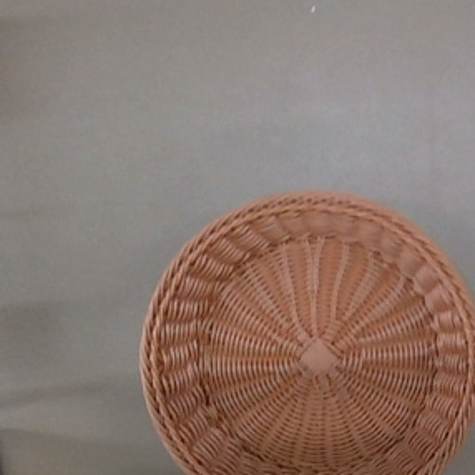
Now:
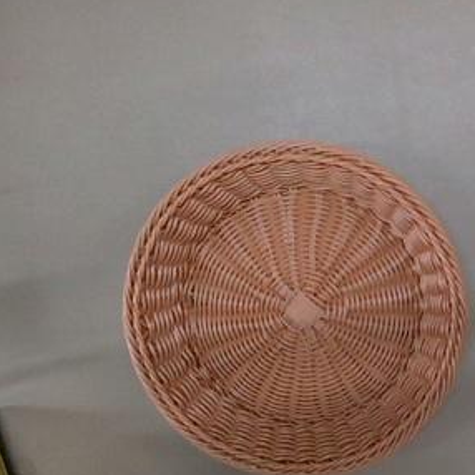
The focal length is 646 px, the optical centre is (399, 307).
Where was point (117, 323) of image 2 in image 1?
[131, 353]
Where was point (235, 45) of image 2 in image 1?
[279, 95]
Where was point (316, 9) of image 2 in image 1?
[361, 69]
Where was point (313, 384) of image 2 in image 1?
[321, 432]
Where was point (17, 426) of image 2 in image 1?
[13, 449]
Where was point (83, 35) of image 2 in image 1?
[133, 72]
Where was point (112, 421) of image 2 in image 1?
[111, 452]
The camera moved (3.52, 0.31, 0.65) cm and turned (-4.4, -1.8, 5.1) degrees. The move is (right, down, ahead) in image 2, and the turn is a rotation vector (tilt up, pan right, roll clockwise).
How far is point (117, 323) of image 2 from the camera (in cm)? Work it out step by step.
Same point in image 1: (131, 353)
Lens distortion: small
Without the rotation = (131, 353) rotated by (4.4, 1.8, -5.1) degrees = (158, 325)
Disparity in x = 158 - 117 = 41 px
Pixels from centre = 158 - 399 = -241 px
Depth = (focal length * move right - pixels from centre * move ahead) / disparity = (646 * 3.52 - (-241) * 0.65) / 41 = (2273.92 - (-156.65)) / 41 = 2430.57 / 41 = 59.3 cm
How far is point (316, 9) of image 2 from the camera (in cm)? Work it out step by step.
Same point in image 1: (361, 69)
Lens distortion: small
Without the rotation = (361, 69) rotated by (4.4, 1.8, -5.1) degrees = (357, 15)
Disparity in x = 357 - 316 = 41 px
Pixels from centre = 357 - 399 = -42 px
Depth = (focal length * move right - pixels from centre * move ahead) / disparity = (646 * 3.52 - (-42) * 0.65) / 41 = (2273.92 - (-27.3)) / 41 = 2301.22 / 41 = 56.1 cm
